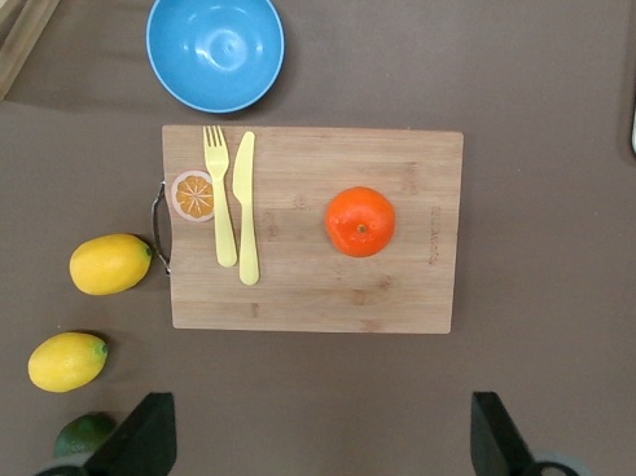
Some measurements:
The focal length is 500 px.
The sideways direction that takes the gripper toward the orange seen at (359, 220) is right.
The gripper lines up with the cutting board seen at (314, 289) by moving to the left.
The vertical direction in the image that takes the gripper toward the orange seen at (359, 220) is up.
